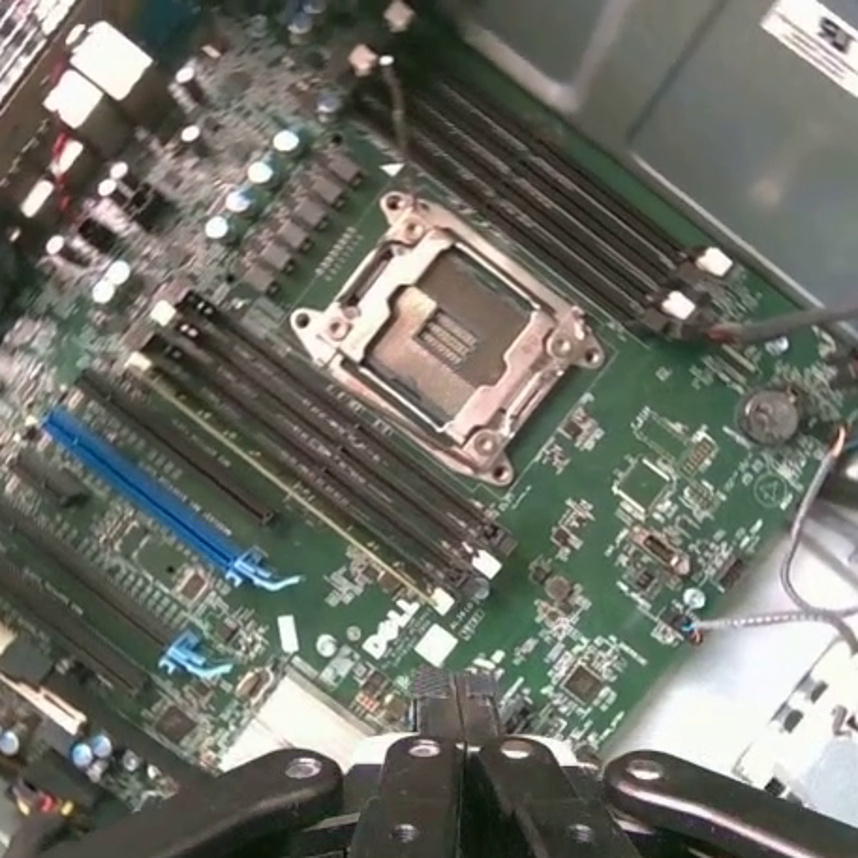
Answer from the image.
Give me the width of the motherboard, please.
About 28.5 cm.
How far are the CPU socket at column 442, row 333 and the motherboard at column 346, row 412 from each other?
About 4.6 cm.
